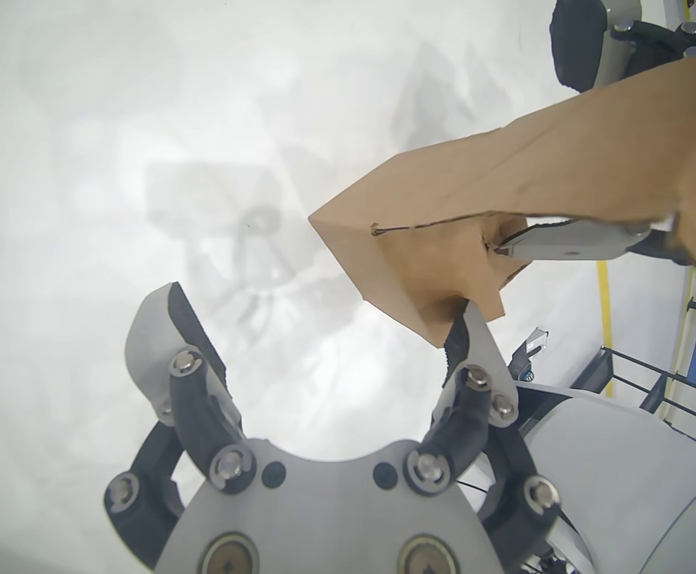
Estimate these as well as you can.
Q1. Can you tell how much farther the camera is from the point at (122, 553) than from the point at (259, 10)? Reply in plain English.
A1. Subtracting the depth of the point at (259, 10) from that of the point at (122, 553) gives 67 mm.

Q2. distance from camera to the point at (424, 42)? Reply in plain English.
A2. Looking through the camera, the point at (424, 42) is about 159 mm away.

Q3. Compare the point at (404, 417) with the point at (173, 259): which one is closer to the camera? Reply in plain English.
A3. Of the point at (404, 417) and the point at (173, 259), the lower depth value goes to the point at (173, 259).

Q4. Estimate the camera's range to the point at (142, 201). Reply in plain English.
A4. Measured from the camera, the point at (142, 201) is 128 mm away.

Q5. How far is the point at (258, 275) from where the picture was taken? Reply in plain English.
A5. The point at (258, 275) lies at roughly 163 mm from the camera.

